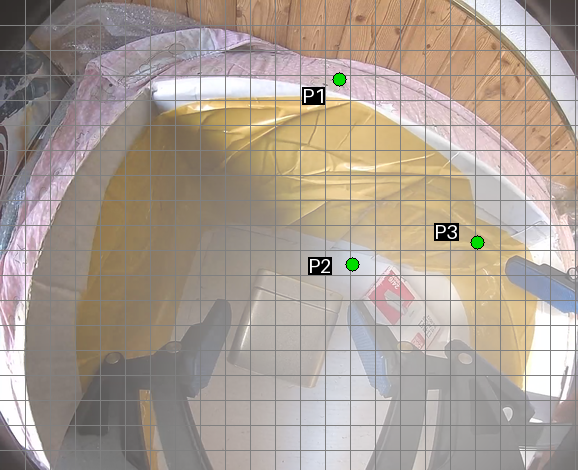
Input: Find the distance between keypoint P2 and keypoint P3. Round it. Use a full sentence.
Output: As the crow flies, keypoint P2 to keypoint P3 is 9 centimetres.
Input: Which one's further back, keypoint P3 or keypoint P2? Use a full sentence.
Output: Of keypoint P3 and keypoint P2, the one sitting further away is keypoint P2.
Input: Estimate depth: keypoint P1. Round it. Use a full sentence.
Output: The distance between the lens and keypoint P1 is 25 centimetres.
